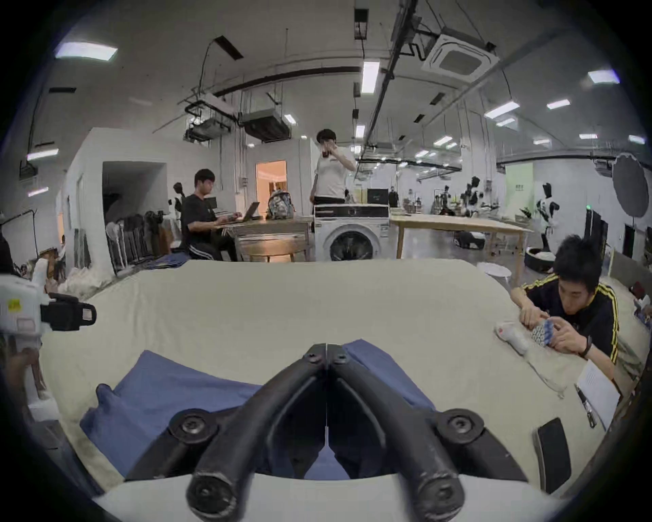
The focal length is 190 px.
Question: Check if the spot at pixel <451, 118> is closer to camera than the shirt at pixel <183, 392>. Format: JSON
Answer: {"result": false}

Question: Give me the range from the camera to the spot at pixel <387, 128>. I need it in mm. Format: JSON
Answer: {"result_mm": 7216}

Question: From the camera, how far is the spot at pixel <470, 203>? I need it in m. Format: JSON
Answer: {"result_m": 3.316}

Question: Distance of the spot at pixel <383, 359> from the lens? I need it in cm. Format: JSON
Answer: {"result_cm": 35.8}

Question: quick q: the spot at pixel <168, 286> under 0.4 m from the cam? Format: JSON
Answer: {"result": false}

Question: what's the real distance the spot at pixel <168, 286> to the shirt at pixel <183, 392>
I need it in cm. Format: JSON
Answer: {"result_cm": 63.6}

